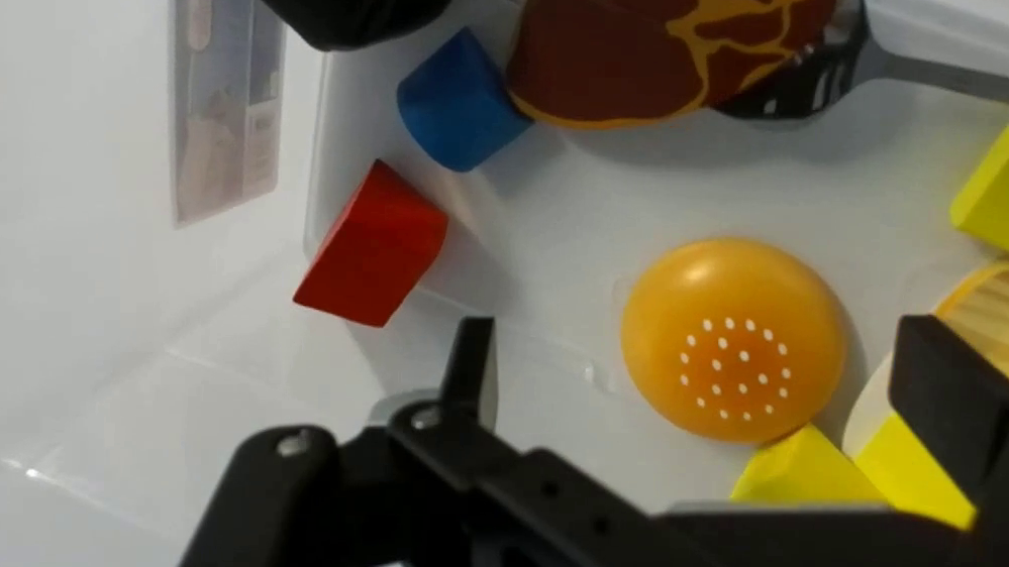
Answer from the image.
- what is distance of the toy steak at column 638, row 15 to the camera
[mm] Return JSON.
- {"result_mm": 188}
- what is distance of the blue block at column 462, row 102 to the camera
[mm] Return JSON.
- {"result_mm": 219}
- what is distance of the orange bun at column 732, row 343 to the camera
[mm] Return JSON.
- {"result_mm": 226}
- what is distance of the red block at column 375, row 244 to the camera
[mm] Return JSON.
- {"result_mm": 231}
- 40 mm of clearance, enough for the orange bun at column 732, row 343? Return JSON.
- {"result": false}
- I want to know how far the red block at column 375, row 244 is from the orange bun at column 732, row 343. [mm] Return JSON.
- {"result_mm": 115}
